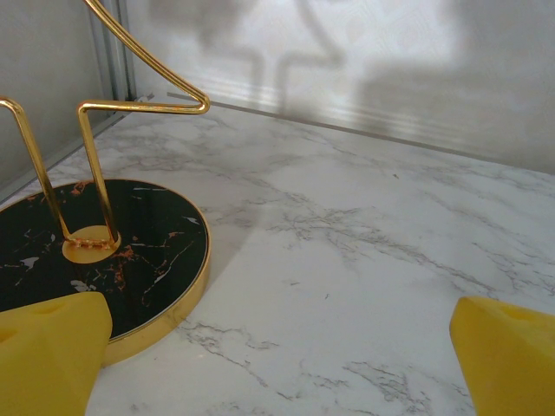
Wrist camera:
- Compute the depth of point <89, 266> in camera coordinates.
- About 20.8 centimeters
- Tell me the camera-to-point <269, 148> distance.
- About 39.7 centimeters
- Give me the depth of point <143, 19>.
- About 44.7 centimeters
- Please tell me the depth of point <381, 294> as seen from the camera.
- About 24.8 centimeters
